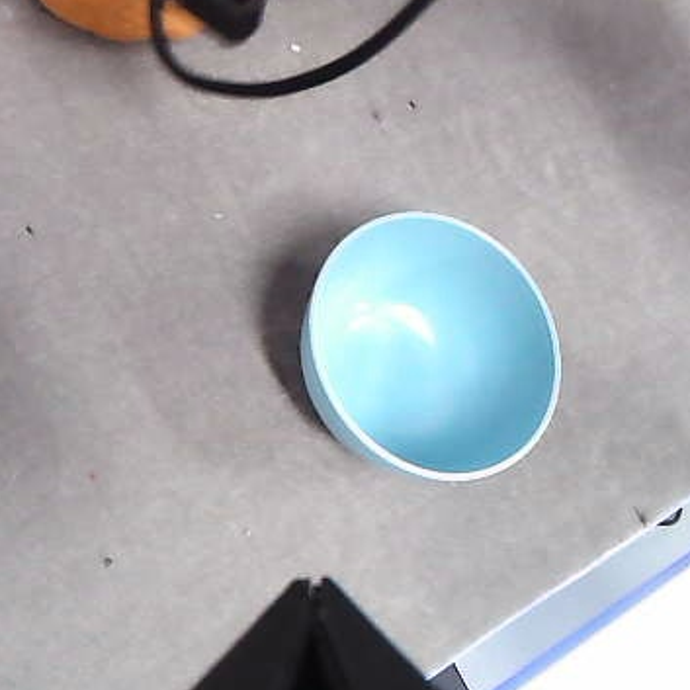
[INFO] lateral and vertical end effector move to the potato at x=92, y=2: left by 3.8 inches and up by 4.3 inches
[INFO] the empty bowl at x=432, y=343 L/R of the jaws: right
[INFO] forward gap from the gripper tips along the approach axis to the potato at x=92, y=2: 12.6 inches
